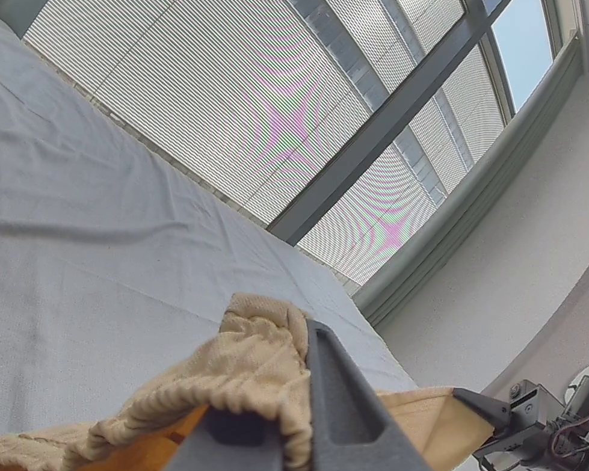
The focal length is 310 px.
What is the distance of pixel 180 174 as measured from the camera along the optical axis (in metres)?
1.03

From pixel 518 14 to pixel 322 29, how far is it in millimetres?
1554

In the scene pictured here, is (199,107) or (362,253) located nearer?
(199,107)

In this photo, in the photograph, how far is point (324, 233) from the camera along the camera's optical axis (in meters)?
1.62

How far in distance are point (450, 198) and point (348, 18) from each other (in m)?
1.25

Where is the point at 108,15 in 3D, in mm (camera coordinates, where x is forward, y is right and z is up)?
(754, -623, 690)

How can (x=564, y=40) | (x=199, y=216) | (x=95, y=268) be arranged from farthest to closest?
(x=564, y=40), (x=199, y=216), (x=95, y=268)

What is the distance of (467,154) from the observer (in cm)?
183.3

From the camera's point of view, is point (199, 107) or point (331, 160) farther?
point (331, 160)

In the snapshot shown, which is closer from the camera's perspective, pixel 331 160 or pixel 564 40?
pixel 331 160

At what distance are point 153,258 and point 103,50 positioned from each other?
799 millimetres

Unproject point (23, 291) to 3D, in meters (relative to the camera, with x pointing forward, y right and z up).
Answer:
(0.282, -0.297, -0.078)

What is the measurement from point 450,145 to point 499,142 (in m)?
0.40

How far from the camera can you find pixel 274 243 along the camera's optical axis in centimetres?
129.8

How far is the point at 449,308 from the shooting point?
6.394 ft

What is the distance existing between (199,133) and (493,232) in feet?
6.46

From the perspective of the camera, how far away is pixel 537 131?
1843 millimetres

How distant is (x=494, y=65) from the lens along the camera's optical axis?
60.94 inches

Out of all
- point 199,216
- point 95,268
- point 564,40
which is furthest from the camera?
point 564,40

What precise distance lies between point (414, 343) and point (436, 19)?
77.03 inches

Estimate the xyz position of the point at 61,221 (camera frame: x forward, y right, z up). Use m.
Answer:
(0.400, -0.346, 0.005)

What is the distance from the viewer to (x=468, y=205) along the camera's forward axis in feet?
6.06

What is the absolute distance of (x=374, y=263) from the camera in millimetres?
1965
